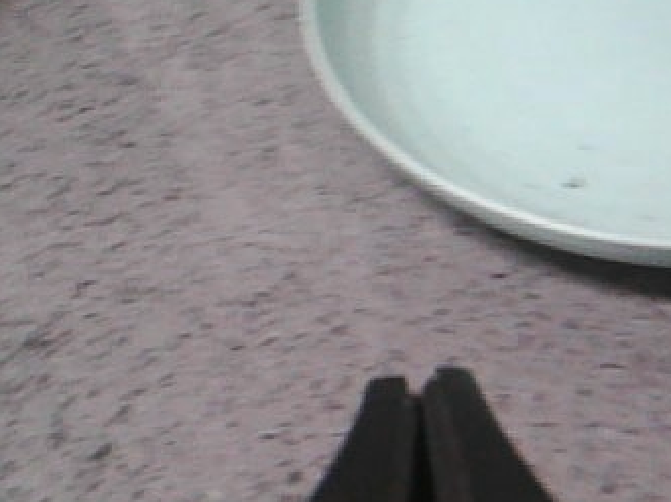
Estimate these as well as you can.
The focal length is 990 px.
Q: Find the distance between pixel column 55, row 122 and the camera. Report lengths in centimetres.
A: About 28.4 cm
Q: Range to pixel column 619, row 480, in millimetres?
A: About 186 mm
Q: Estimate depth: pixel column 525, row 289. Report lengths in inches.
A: About 8.5 in
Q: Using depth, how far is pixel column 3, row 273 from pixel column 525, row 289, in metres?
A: About 0.127 m
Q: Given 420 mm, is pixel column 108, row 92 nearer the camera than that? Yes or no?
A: Yes
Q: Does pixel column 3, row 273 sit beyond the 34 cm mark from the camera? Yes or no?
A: No
